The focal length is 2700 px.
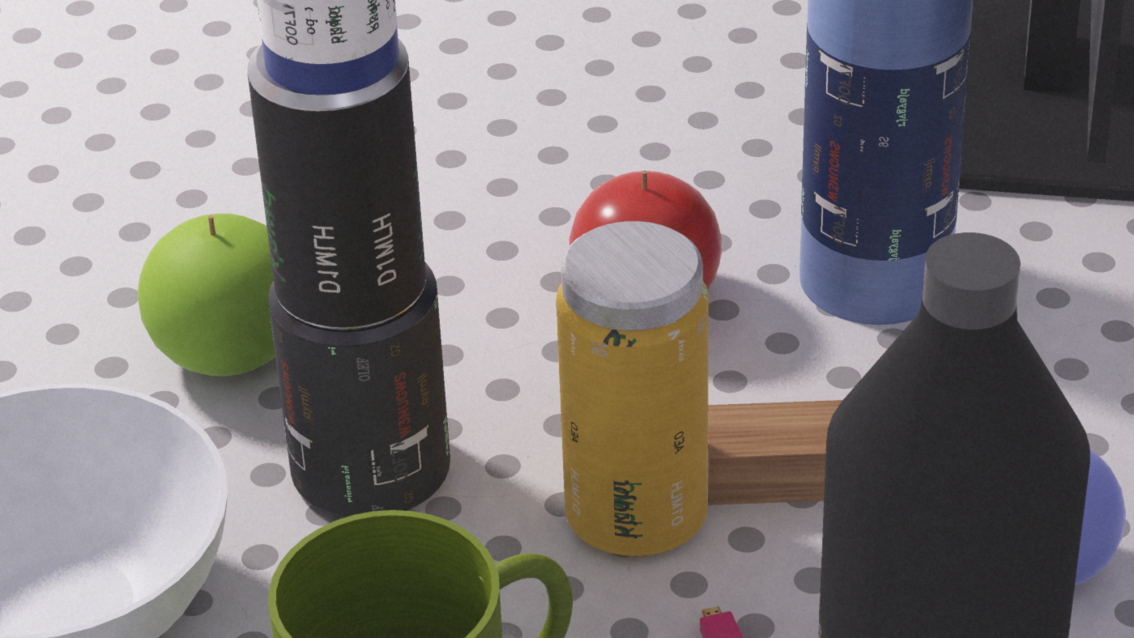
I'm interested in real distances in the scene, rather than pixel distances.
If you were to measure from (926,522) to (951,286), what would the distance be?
0.266 feet

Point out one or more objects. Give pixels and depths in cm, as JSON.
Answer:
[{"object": "block", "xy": [768, 452], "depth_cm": 120.9}, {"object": "can", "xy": [340, 197], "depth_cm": 110.7}]

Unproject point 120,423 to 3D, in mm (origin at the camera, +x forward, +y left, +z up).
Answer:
(1208, 200, -47)

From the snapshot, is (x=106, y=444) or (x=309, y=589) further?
(x=106, y=444)

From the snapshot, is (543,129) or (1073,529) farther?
(543,129)

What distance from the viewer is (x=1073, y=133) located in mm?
1424

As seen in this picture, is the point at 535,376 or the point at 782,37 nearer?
the point at 535,376

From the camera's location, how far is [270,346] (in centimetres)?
127.9

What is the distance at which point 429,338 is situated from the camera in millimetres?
1180

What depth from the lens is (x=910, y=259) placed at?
4.259 ft

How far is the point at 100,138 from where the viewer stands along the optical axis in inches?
57.66

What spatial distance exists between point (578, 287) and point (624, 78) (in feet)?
1.30

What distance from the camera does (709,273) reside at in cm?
130.3

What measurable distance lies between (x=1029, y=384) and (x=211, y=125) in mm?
703

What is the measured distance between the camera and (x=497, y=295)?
1.35 m

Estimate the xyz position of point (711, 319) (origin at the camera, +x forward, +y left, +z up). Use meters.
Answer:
(1.329, -0.071, 0.000)

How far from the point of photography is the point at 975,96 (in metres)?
1.45

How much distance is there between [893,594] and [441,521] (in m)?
0.24
